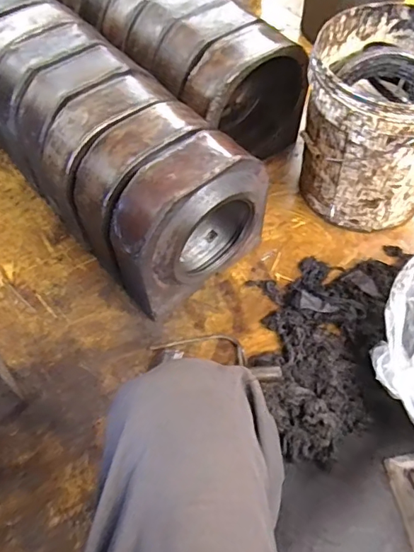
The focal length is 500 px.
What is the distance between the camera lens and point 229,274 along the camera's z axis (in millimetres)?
1029

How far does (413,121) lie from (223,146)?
31.3cm

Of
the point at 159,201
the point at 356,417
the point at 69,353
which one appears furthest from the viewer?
the point at 69,353

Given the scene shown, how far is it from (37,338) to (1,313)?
0.097m

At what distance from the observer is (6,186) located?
45.55 inches

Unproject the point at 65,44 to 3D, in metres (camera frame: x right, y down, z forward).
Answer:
(-0.276, -0.452, 0.956)

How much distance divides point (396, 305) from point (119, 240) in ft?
1.525

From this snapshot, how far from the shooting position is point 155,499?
0.364 m

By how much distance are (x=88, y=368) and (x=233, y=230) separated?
1.259 ft

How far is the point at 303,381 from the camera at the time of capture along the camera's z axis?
87.5 cm

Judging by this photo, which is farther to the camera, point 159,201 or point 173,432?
point 159,201

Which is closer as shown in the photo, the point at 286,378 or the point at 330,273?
the point at 286,378

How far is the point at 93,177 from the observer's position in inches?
32.29

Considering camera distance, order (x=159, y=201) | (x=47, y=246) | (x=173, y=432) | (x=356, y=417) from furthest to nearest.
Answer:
(x=47, y=246) → (x=356, y=417) → (x=159, y=201) → (x=173, y=432)

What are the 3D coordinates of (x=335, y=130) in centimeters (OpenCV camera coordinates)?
(23.5, -26.7, 89.5)

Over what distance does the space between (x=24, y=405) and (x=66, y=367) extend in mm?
94

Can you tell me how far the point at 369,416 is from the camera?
2.807ft

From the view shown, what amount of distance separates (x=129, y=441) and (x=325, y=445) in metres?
0.523

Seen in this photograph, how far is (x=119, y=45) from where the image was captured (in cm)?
108.9

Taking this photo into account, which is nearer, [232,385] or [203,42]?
[232,385]

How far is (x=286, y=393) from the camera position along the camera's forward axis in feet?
2.766

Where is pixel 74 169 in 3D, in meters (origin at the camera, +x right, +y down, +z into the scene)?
(-0.224, -0.181, 0.840)

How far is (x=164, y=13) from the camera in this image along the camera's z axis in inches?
40.08
